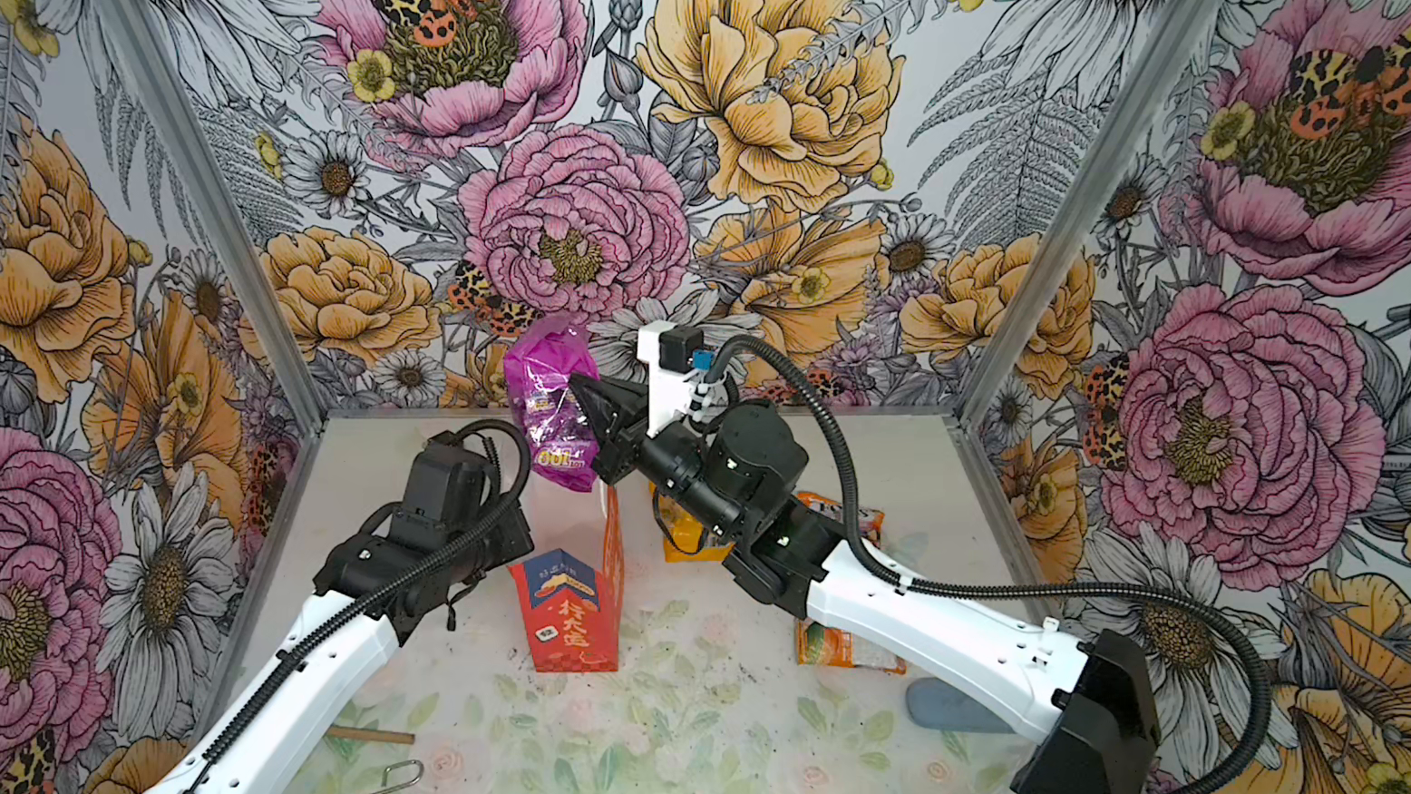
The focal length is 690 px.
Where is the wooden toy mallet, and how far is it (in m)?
(336, 732), 0.863 m
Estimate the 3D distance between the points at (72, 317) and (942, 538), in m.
1.16
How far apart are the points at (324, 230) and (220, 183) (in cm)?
13.7
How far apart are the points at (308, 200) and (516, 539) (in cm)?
62.9
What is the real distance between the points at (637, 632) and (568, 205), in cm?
61.2
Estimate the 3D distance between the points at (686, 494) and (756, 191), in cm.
58.0
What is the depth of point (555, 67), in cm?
84.9
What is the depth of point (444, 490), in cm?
56.4
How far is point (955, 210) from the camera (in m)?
0.99
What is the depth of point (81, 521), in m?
0.73
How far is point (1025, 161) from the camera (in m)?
0.94
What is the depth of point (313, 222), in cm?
99.9
